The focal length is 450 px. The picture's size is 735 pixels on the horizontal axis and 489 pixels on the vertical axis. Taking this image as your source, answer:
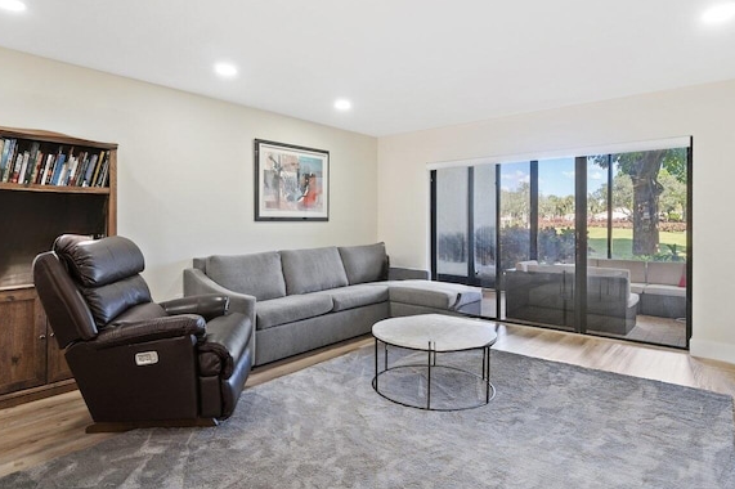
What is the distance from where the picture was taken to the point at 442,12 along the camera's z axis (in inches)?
103

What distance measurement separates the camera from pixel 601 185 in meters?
4.70

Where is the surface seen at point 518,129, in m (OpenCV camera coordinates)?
(1.70, -1.31, 5.10)

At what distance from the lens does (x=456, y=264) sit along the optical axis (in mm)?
5863

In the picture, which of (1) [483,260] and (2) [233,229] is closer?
(2) [233,229]

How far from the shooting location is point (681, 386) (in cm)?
329

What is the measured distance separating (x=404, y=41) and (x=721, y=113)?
2981 millimetres

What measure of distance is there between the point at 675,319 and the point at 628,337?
17.2 inches

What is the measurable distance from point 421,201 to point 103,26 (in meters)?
4.11

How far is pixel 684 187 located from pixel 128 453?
491 centimetres

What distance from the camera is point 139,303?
9.69ft

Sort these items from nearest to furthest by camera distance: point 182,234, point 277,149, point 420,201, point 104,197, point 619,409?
point 619,409
point 104,197
point 182,234
point 277,149
point 420,201

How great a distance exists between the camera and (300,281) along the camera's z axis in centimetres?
467

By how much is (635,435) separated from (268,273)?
10.5 ft

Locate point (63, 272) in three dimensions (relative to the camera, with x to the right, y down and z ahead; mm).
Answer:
(-1665, 151, 2393)

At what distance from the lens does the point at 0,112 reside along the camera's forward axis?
3028 mm

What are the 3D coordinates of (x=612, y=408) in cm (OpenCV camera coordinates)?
(155, 104, 290)

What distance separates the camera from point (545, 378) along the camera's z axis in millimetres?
3425

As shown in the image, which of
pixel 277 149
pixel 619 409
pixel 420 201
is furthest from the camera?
pixel 420 201

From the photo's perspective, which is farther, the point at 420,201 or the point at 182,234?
the point at 420,201

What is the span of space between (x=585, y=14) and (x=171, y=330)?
2993mm

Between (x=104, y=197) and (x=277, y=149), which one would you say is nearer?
(x=104, y=197)

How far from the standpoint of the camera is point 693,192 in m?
4.13
